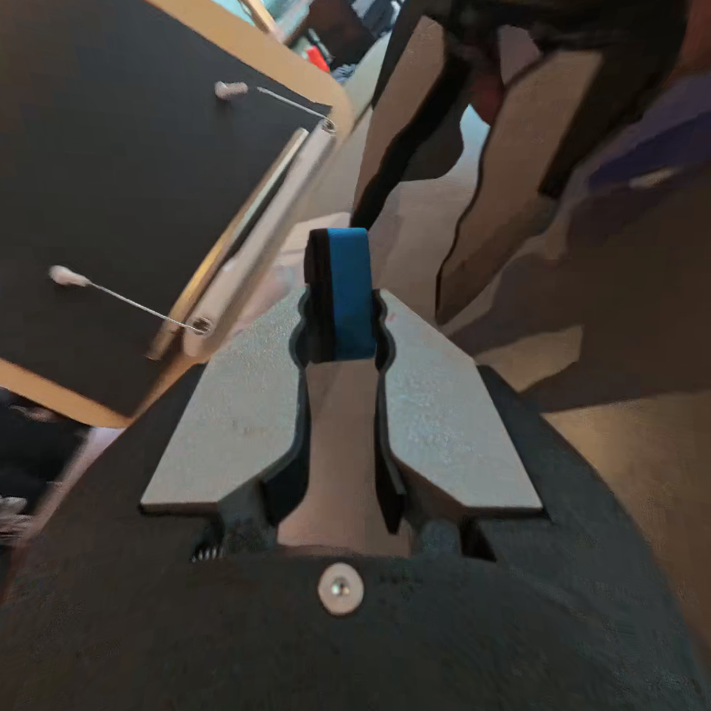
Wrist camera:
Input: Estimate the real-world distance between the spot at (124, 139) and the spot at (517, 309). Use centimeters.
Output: ~28.6 cm
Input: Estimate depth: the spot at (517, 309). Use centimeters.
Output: ~20.7 cm
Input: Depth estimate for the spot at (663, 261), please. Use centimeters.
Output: ~17.2 cm
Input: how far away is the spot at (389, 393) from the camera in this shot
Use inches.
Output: ~3.4 in
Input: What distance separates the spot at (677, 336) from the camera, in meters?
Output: ~0.155 m
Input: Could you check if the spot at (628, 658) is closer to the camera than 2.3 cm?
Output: no
